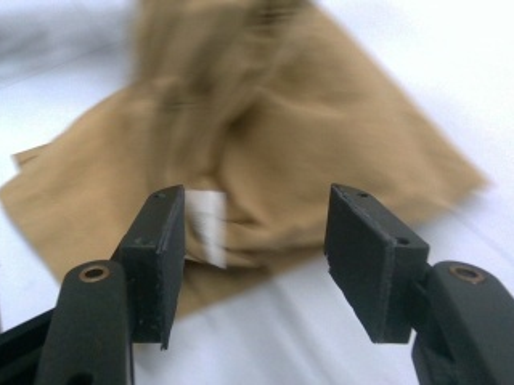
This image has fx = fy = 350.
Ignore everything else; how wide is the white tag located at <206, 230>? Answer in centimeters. 1.3 centimeters
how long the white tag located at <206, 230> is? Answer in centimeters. 3.0 centimeters
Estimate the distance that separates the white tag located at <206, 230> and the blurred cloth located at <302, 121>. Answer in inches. 2.6 inches
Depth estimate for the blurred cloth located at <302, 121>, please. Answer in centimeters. 15.9 centimeters
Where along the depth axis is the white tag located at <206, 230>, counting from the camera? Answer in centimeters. 14.4 centimeters
